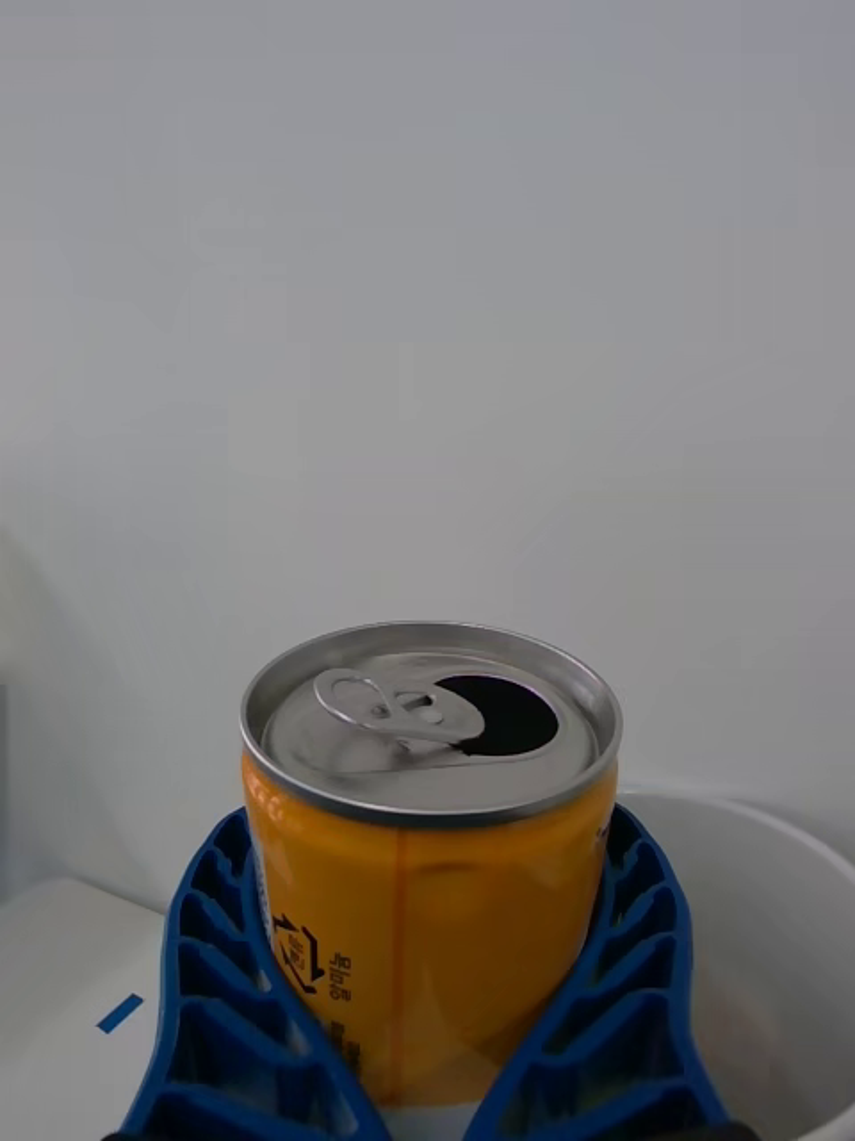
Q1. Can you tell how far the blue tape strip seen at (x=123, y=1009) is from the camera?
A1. ~23.2 inches

